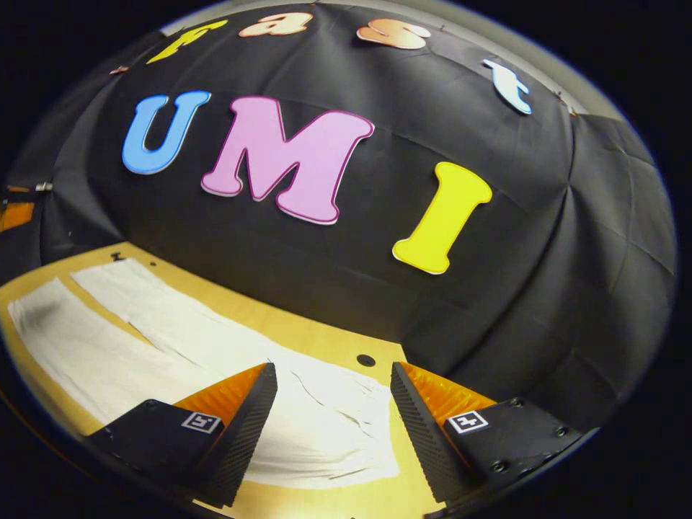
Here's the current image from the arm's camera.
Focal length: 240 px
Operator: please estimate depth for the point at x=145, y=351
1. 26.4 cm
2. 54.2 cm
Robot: 1
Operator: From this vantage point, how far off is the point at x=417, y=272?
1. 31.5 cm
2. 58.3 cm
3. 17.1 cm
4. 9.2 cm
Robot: 2
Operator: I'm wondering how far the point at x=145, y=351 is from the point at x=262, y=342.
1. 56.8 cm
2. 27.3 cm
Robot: 2
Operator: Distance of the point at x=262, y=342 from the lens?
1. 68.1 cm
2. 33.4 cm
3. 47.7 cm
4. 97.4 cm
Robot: 3
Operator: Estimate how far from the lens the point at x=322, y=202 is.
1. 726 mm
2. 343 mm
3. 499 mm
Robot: 3
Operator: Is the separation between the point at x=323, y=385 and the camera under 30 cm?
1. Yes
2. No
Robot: 2
